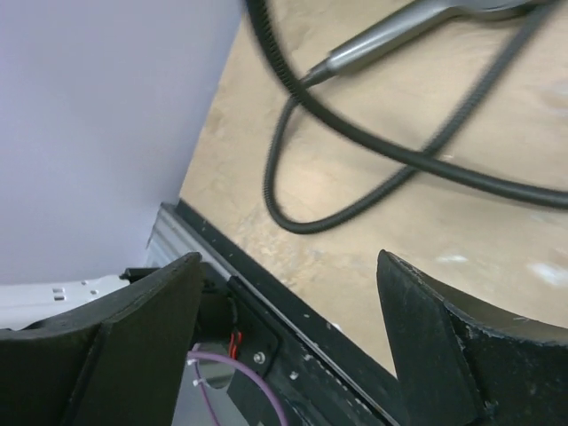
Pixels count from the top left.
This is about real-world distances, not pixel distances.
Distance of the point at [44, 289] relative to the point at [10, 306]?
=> 3.5 centimetres.
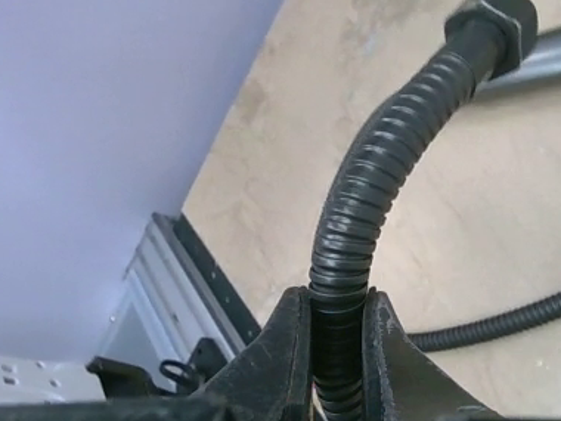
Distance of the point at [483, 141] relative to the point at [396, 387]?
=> 32.6 centimetres.
